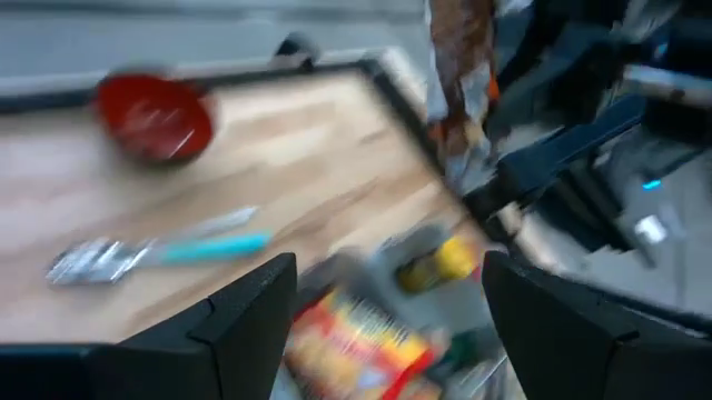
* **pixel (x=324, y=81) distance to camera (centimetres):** 65.0
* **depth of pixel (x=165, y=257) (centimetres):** 35.7
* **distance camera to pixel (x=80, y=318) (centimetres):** 30.3
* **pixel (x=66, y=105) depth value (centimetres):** 37.6
